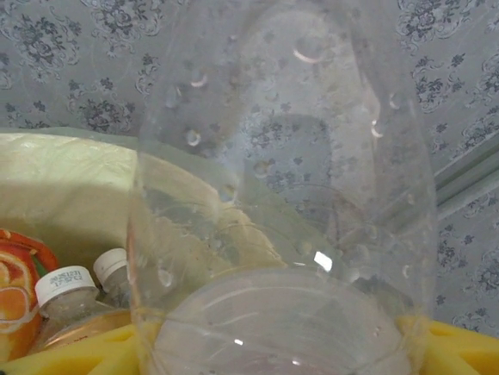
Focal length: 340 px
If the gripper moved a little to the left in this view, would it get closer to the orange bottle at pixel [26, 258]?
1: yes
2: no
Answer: 1: yes
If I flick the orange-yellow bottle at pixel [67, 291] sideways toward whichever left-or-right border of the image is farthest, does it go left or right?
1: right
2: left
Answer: 1: right
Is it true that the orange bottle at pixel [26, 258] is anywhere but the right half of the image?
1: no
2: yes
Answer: 2: yes
